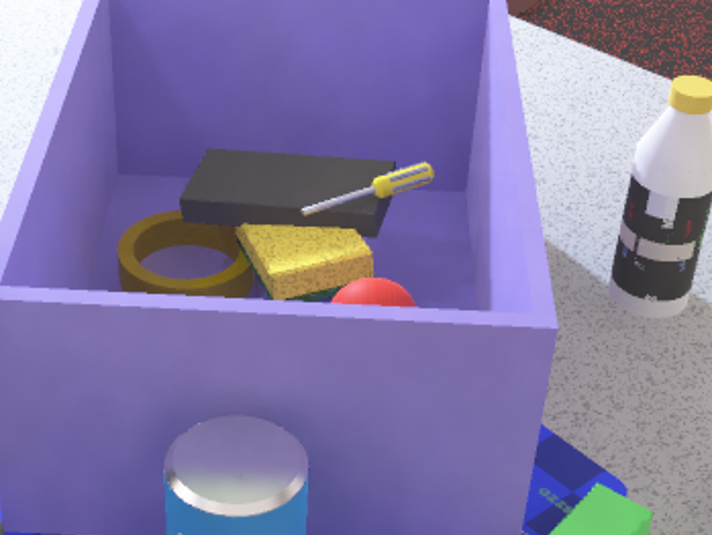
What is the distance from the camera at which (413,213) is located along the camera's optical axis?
44.18 inches

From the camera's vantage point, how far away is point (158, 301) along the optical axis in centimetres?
73.8

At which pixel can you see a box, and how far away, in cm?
(284, 190), 99.6 cm

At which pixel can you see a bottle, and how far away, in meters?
[668, 205], 0.981 meters

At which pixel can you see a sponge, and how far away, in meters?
[304,260], 0.945 meters

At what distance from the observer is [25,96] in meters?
1.244

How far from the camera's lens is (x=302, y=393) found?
76.6 centimetres

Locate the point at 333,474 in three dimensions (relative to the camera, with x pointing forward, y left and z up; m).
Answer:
(0.800, 0.013, -0.116)

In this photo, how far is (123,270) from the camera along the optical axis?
3.304 ft

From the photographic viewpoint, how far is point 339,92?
1100 mm

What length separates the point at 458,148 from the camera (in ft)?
3.698

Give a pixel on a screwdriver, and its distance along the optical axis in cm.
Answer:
(384,186), 97.1 cm

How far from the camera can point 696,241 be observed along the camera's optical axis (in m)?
1.007
